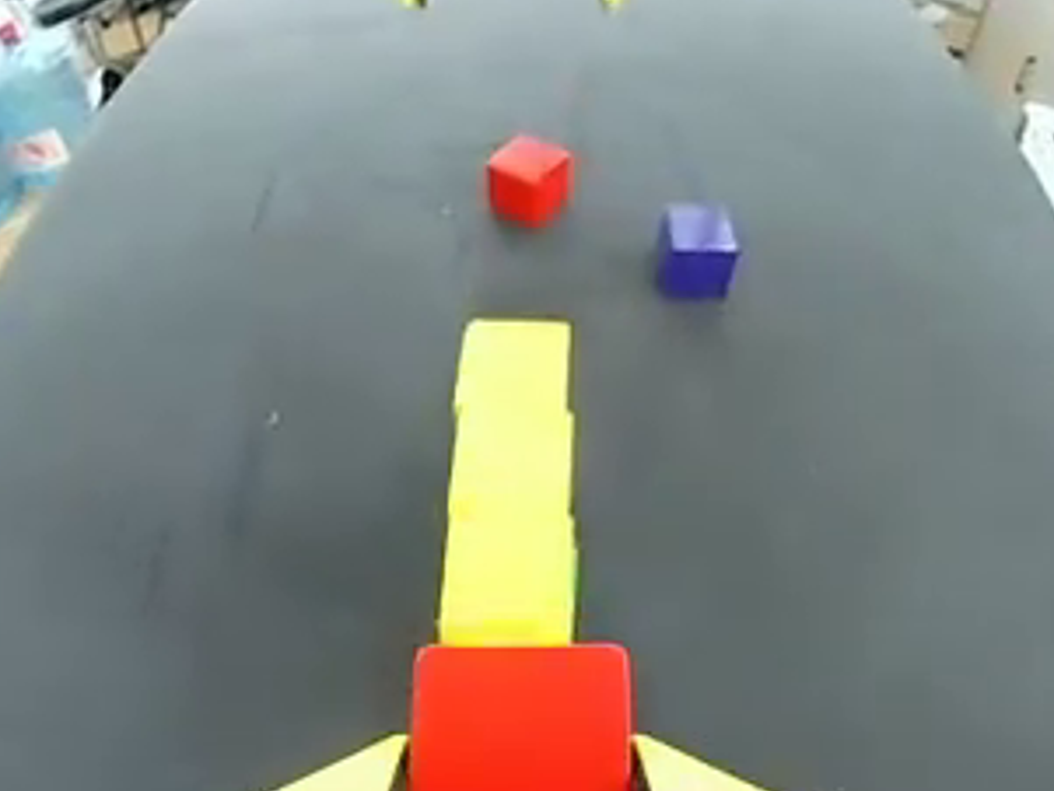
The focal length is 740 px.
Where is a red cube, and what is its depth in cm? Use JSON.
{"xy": [523, 743], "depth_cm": 9.8}
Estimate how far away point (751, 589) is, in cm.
26.6
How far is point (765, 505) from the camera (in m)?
0.28
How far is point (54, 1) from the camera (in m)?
1.59
